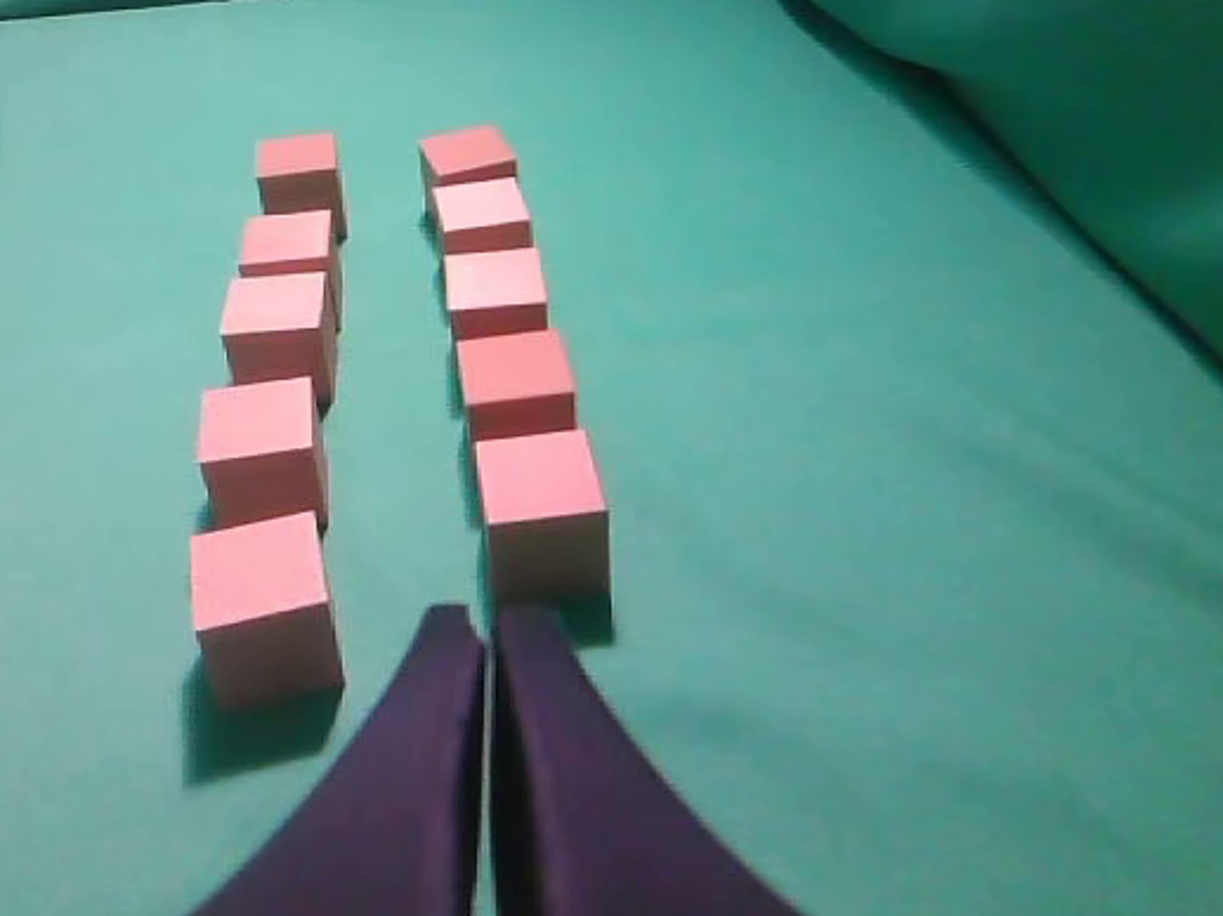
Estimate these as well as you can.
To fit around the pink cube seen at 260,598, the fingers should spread 0.029 m.
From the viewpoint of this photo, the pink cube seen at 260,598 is 0.254 m away.
